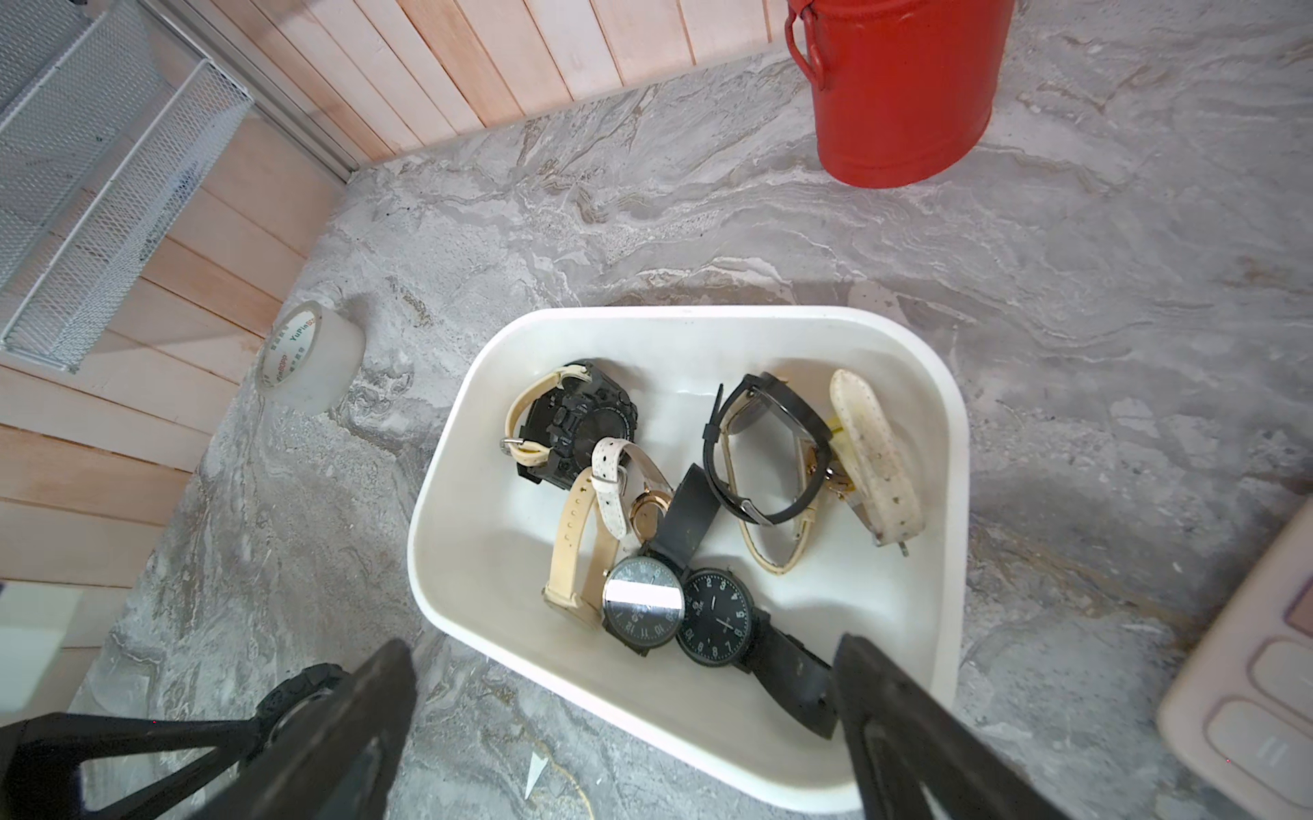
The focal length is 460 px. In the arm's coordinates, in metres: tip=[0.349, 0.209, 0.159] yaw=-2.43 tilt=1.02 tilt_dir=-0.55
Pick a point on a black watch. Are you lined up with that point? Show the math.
Black watch: at (727, 633)
Where the gripper would land if it went straight down: (764, 666)
Error right in the image ≈ -0.018 m
Error up in the image ≈ 0.013 m
Image right, in the arm's axes = (cos(yaw), sin(yaw)) = (cos(-2.43), sin(-2.43)) = (-0.757, -0.653)
Image up, in the arm's axes = (-sin(yaw), cos(yaw)) = (0.653, -0.757)
Move = error right × image right + error up × image up = -0.018 × (-0.757, -0.653) + 0.013 × (0.653, -0.757) = (0.022, 0.002) m
Target = tip + move = (0.349, 0.209) + (0.022, 0.002) = (0.371, 0.211) m
Length of the move = √(0.022² + 0.002²) = 0.022 m
Lined up (within 0.02 m)? 0.022 ≥ 0.02, so no
